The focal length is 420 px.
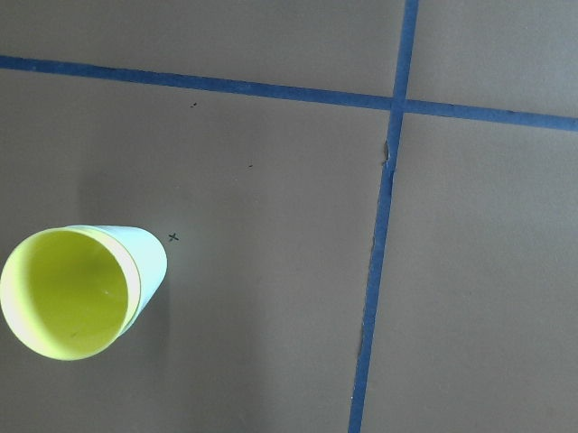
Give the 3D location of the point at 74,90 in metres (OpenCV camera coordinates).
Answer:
(-0.169, -0.098, 0.328)

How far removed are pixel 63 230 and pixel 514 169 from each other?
1.052ft

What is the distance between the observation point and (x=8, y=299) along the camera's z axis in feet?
0.777

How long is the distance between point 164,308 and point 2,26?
0.256 meters

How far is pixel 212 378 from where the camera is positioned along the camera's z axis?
0.347 m

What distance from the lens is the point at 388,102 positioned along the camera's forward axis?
325 millimetres

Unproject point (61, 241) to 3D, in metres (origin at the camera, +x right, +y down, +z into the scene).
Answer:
(-0.147, 0.017, 0.269)

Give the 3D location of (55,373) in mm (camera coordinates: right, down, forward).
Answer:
(-196, 133, 348)

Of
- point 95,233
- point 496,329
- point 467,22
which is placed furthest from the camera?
point 496,329

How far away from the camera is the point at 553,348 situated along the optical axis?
340 millimetres

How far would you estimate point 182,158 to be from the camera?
0.331 metres

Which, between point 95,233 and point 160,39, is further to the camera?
point 160,39

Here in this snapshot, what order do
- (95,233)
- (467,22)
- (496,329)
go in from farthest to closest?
(496,329)
(467,22)
(95,233)

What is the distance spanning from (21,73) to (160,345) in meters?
0.244

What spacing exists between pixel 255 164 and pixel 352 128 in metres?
0.082

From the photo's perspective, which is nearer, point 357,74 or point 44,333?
point 44,333

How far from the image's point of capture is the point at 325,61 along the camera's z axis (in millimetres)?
323

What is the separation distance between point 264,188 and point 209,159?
49 mm

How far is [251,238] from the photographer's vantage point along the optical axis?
0.336 metres

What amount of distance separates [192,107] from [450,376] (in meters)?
0.301

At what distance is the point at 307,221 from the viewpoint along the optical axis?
33.4cm

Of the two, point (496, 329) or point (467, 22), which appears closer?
point (467, 22)

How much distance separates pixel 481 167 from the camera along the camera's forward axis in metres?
0.328
